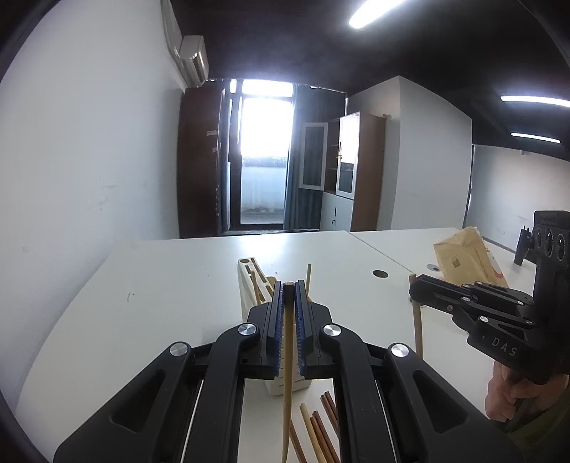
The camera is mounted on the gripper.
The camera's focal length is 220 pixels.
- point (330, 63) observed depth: 2174 millimeters.
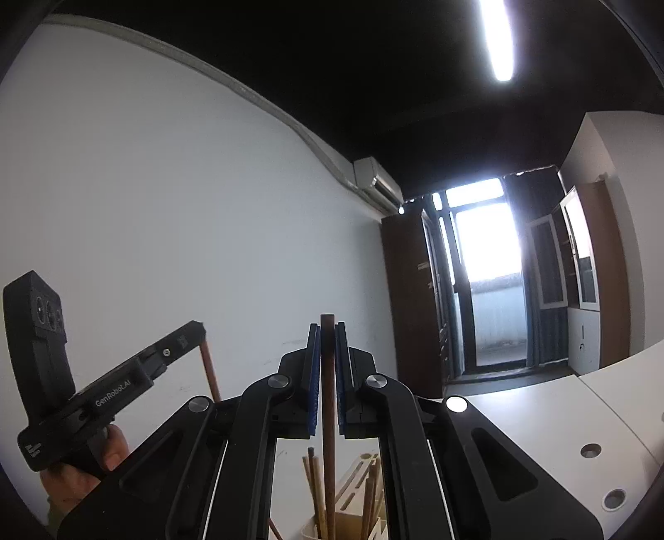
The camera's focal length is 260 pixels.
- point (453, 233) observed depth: 3005 millimeters.
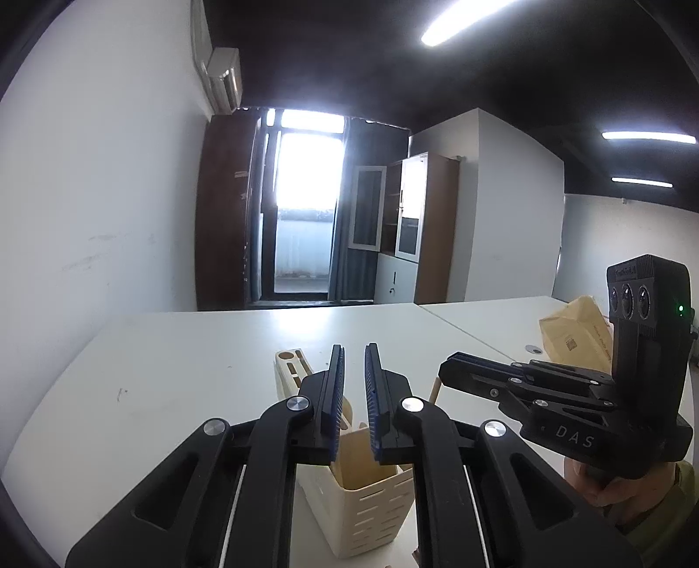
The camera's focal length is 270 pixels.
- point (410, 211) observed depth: 2481 millimeters.
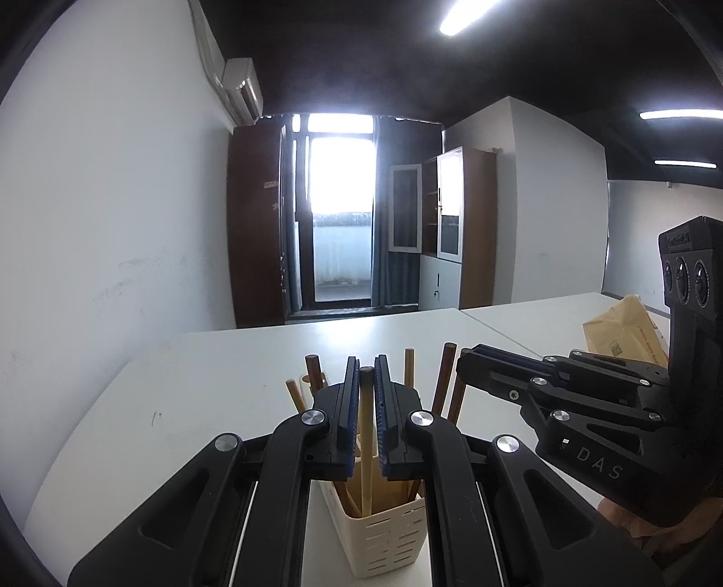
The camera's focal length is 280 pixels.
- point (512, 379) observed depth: 114 millimeters.
